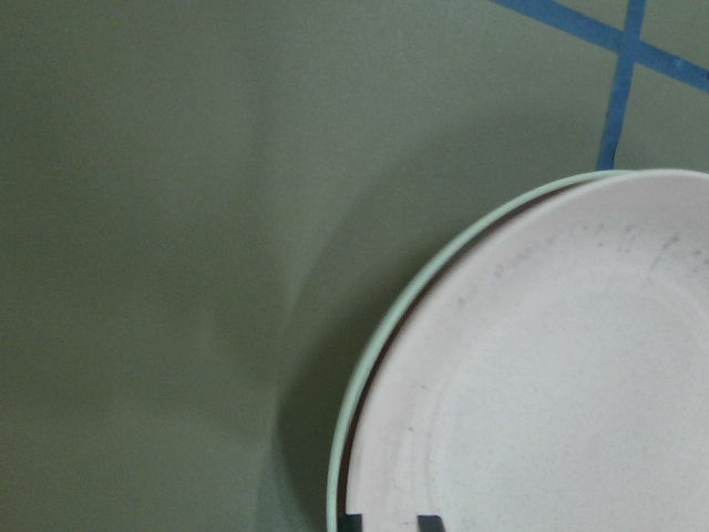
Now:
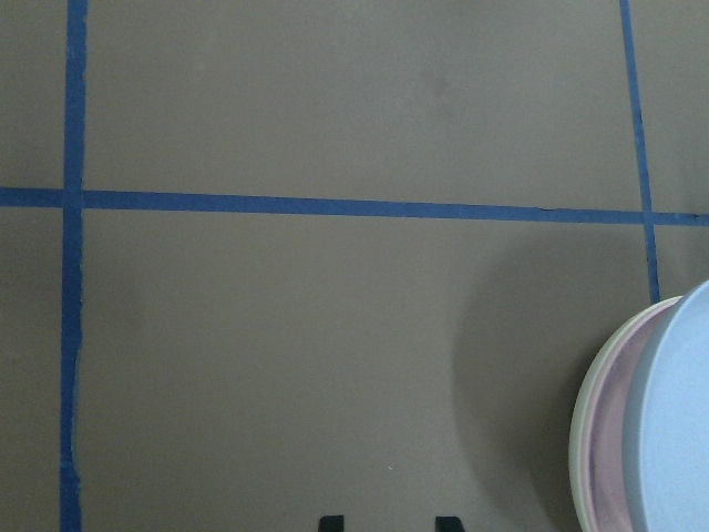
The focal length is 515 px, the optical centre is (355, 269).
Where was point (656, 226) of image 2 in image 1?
[638, 66]
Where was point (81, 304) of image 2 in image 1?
out of view
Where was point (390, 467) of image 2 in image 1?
out of view
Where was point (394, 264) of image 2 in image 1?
out of view
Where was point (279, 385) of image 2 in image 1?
out of view
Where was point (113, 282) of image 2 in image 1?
out of view
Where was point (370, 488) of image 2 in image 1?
out of view
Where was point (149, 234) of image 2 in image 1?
out of view
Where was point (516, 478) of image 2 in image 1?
[240, 418]
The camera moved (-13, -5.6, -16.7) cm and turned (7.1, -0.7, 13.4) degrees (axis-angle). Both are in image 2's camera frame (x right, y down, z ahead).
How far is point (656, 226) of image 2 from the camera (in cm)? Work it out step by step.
Match in image 1: (638, 66)
Lens distortion: small
Without the rotation = (638, 66) rotated by (-7.1, 0.7, -13.4) degrees = (587, 78)
Disparity in y = 78 - 226 = -148 px
Pixels from centre = 78 - 269 = -191 px
Depth = (focal length · move down - pixels from centre · move ahead) / disparity = (515 · (-5.6) - (-191) · (-16.7)) / (-148) = (-2884 - 3189.7) / (-148) = -6073.7 / (-148) = 41.0 cm
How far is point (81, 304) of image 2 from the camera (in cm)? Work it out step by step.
Match in image 1: out of view, so can't triangulate
Estimated depth ≈ 27.0 cm
